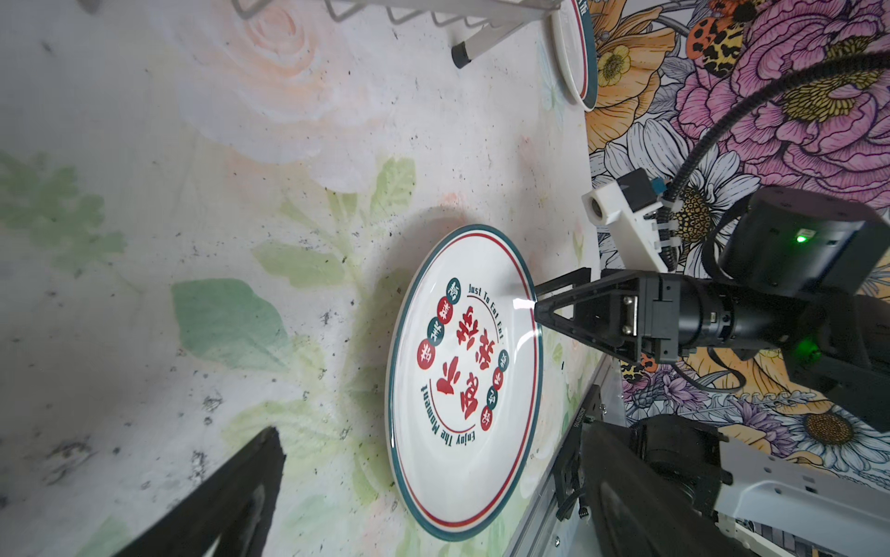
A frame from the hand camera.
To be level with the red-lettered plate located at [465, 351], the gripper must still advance 12.7 cm.
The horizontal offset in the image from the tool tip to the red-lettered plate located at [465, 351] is 2.3 cm to the right.
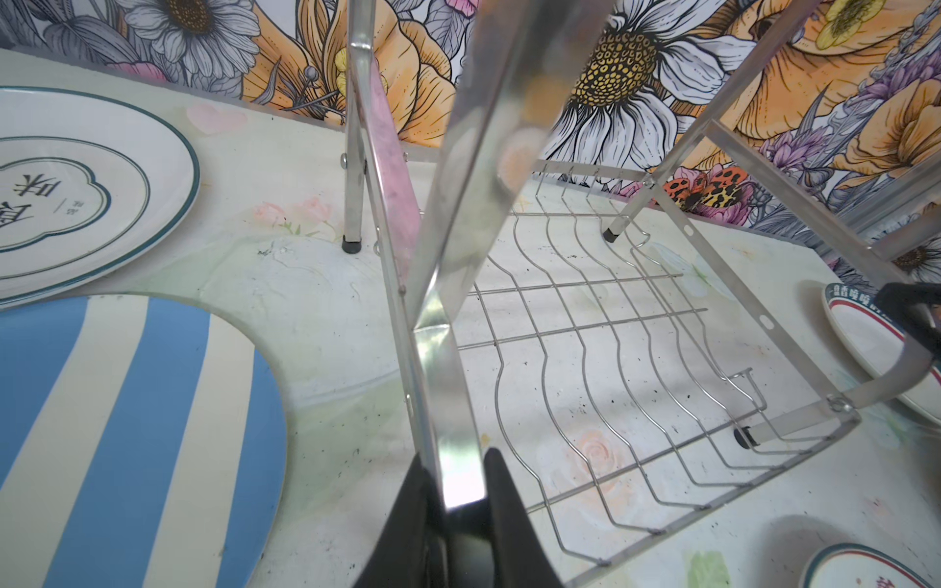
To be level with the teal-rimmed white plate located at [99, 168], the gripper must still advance 19.8 cm.
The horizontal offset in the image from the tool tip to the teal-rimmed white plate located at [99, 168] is 27.3 cm to the left.
